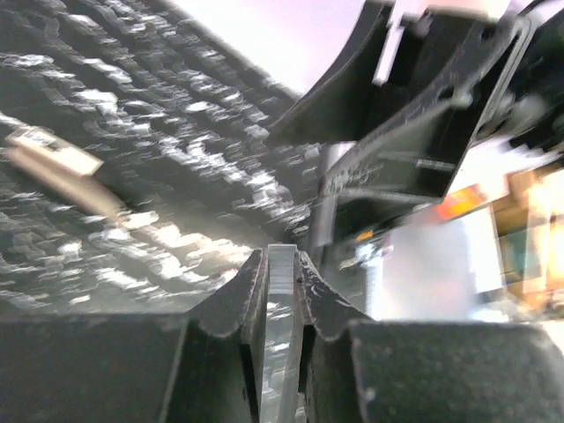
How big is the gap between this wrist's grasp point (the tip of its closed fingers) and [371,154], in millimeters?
81

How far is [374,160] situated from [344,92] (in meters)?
0.078

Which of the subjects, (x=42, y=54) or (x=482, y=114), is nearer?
(x=482, y=114)

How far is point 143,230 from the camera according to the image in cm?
41.5

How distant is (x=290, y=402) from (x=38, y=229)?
0.361m

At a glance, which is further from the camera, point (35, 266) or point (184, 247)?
point (184, 247)

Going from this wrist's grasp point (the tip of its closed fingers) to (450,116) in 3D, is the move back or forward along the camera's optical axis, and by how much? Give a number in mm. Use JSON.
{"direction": "forward", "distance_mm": 44}

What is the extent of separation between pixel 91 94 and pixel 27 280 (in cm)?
24.5

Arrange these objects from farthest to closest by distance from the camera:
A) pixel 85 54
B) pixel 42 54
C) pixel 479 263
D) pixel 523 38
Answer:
pixel 479 263, pixel 85 54, pixel 42 54, pixel 523 38

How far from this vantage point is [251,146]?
572 millimetres

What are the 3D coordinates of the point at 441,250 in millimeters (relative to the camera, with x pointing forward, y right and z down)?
(805, 371, 85)

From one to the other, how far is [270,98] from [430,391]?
0.661 meters

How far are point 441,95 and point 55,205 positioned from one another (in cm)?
38.4

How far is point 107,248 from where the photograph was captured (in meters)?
0.384

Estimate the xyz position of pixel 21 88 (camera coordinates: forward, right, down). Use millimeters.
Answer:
(393, -303, -146)

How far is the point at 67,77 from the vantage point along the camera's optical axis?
430 millimetres

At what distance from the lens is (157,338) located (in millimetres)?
36

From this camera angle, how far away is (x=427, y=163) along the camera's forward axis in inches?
8.08

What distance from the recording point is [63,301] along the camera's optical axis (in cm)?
34.1

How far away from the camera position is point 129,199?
0.419 meters

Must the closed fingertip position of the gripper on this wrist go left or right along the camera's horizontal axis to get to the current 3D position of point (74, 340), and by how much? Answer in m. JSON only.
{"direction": "left", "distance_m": 0.018}

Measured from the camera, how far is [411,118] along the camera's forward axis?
18.2 centimetres

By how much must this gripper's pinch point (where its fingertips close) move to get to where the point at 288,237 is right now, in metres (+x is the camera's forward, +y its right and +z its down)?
(0.397, 0.010, 0.017)

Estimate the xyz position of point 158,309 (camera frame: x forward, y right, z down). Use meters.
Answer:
(0.392, -0.143, 0.109)

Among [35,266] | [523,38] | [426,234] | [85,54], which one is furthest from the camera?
[426,234]

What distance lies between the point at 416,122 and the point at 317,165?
47.5 centimetres

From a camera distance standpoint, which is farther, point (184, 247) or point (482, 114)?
point (184, 247)
